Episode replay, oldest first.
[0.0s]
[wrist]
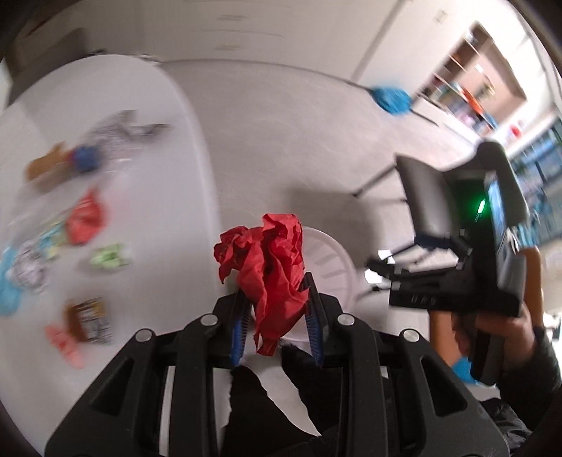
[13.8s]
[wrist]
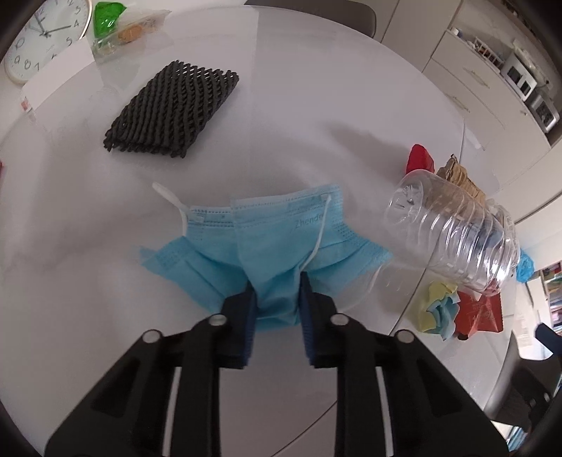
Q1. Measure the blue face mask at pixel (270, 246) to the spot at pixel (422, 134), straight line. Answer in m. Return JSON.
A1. {"estimate_m": 0.26}

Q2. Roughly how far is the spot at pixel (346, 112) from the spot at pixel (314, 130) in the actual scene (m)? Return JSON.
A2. {"estimate_m": 0.06}

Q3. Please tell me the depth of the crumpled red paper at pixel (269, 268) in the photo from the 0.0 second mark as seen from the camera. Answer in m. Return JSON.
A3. {"estimate_m": 0.10}

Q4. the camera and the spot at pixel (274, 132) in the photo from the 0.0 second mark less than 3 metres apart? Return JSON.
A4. {"estimate": true}

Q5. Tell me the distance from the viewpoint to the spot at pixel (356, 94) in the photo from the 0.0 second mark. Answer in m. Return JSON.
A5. {"estimate_m": 1.67}

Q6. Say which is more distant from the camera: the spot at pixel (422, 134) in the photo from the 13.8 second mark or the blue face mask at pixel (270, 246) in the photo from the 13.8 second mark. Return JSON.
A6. {"estimate": "spot at pixel (422, 134) in the photo from the 13.8 second mark"}

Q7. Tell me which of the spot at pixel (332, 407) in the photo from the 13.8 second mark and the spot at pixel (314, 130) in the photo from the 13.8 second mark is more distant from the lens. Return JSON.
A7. {"estimate": "spot at pixel (314, 130) in the photo from the 13.8 second mark"}

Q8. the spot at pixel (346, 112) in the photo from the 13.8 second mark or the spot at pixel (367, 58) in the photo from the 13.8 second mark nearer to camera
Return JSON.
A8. {"estimate": "spot at pixel (346, 112) in the photo from the 13.8 second mark"}

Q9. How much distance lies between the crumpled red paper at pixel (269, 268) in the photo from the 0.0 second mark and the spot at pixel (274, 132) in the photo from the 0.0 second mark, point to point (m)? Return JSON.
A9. {"estimate_m": 1.31}

